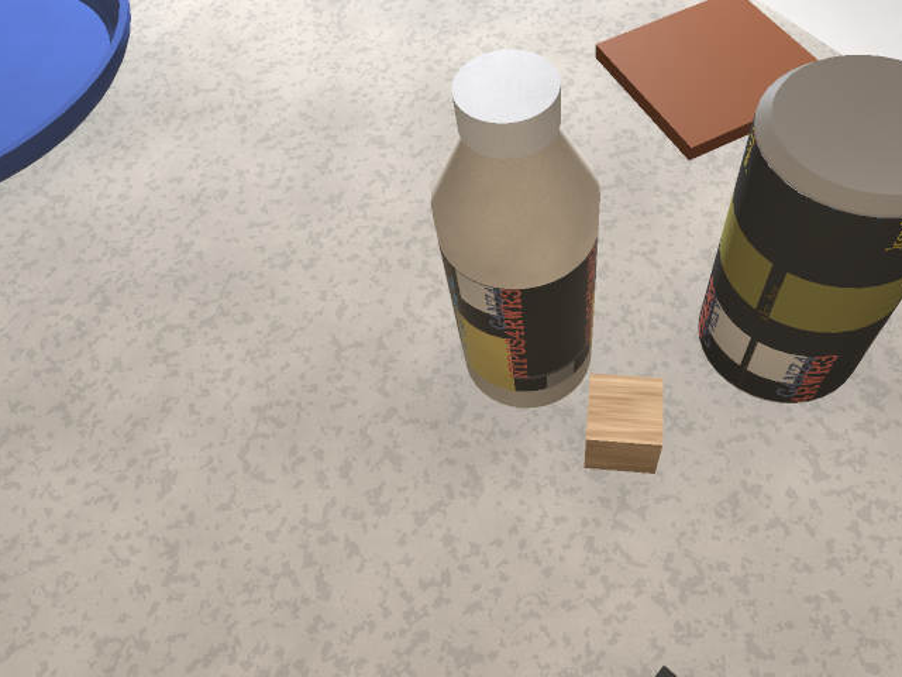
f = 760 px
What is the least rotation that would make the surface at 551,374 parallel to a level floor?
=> Roughly 90°.
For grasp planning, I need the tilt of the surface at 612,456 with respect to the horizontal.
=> Roughly 90°.
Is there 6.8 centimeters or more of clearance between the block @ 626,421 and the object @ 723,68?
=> Yes.
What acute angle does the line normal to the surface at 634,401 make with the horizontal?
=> Roughly 90°.
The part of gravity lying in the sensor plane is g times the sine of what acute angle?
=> Roughly 33°.
